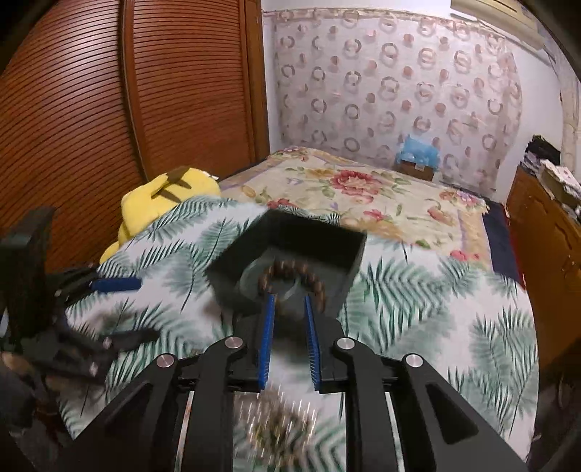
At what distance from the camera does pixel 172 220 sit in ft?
1.274

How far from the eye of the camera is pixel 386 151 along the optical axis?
1.753 m

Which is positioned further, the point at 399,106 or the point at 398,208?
the point at 399,106

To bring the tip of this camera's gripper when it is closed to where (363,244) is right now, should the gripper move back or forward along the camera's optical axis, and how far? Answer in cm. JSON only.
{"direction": "forward", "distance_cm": 9.4}

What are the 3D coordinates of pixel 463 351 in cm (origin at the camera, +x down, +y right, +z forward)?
(11.5, 18.8, 16.6)

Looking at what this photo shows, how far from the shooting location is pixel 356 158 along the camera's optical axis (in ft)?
6.346

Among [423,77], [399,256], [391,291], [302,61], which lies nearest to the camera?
[391,291]

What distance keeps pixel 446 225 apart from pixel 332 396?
3.047 ft

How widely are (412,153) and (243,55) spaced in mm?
1490

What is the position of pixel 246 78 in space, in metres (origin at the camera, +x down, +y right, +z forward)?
(-0.945, -0.246, 1.000)

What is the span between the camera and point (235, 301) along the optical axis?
0.205m

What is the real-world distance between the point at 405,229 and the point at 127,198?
3.173 ft

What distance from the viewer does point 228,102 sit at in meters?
0.992

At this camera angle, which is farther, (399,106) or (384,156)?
(384,156)

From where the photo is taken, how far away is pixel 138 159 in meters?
0.720

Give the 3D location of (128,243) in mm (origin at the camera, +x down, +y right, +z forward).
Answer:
(-2, -303, 342)

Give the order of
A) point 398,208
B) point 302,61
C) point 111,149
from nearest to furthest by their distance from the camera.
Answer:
1. point 111,149
2. point 398,208
3. point 302,61

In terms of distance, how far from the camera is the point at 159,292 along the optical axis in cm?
25.6

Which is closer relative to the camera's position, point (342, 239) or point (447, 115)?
point (342, 239)

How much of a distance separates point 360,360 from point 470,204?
1309mm

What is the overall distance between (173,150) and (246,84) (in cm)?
60.3

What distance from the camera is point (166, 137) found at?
0.768 metres

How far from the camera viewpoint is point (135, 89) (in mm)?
536

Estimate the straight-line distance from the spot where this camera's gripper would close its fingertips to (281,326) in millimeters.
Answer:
72

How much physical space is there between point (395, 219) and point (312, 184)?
0.446m

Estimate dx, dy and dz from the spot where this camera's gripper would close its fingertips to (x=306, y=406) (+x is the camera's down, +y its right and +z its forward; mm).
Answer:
(101, 13, 26)

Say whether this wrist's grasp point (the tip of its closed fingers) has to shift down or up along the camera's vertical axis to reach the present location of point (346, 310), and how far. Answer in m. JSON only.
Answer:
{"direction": "down", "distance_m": 0.034}
